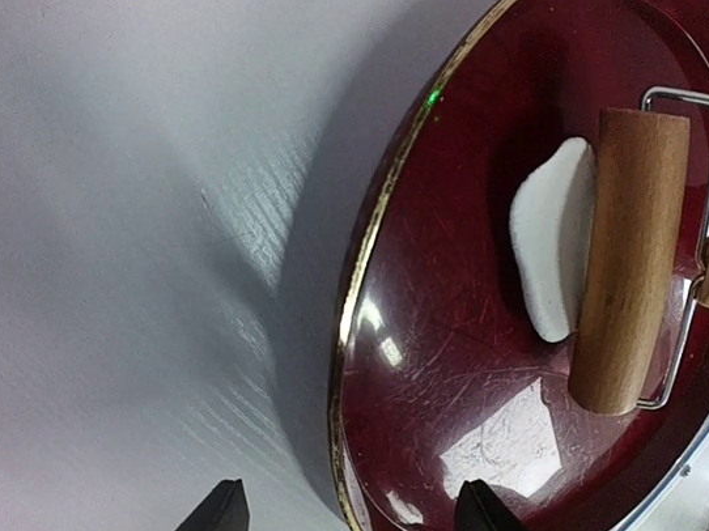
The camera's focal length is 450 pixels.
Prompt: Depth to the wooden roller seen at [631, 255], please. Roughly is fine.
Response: 5in

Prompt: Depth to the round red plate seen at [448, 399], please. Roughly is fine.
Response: 6in

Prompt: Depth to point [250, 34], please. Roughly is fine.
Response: 4in

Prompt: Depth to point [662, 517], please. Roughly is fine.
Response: 13in

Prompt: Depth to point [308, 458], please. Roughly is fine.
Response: 6in

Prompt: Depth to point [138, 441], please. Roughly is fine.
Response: 5in

